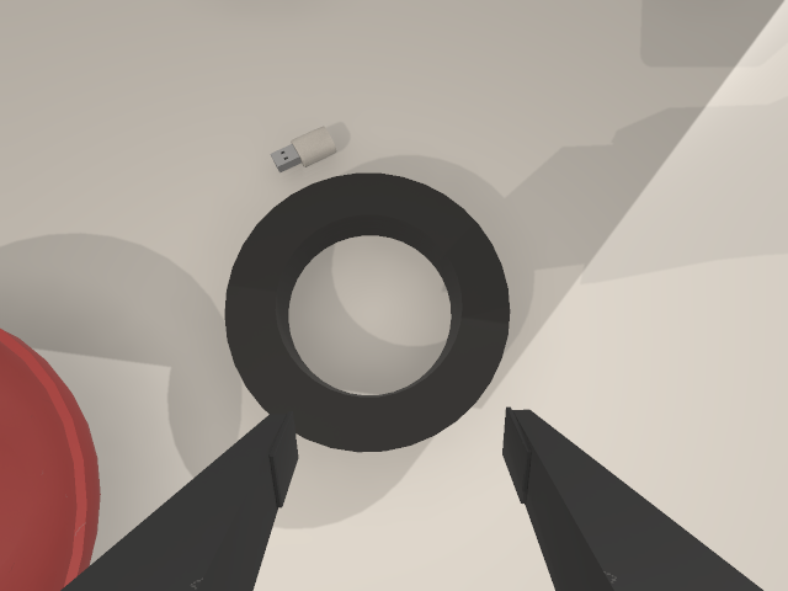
- the roll of tape at pixel (331, 224) up/down offset (gripper frame): Up: 4 centimetres.
- the roll of tape at pixel (331, 224) lateral side relative to the gripper: Left.
- TCP centering move for the plug at pixel (304, 150): Left: 4 centimetres, up: 7 centimetres.
- move to the spot at (776, 458) in tool frame: Right: 17 centimetres, down: 6 centimetres, forward: 6 centimetres.
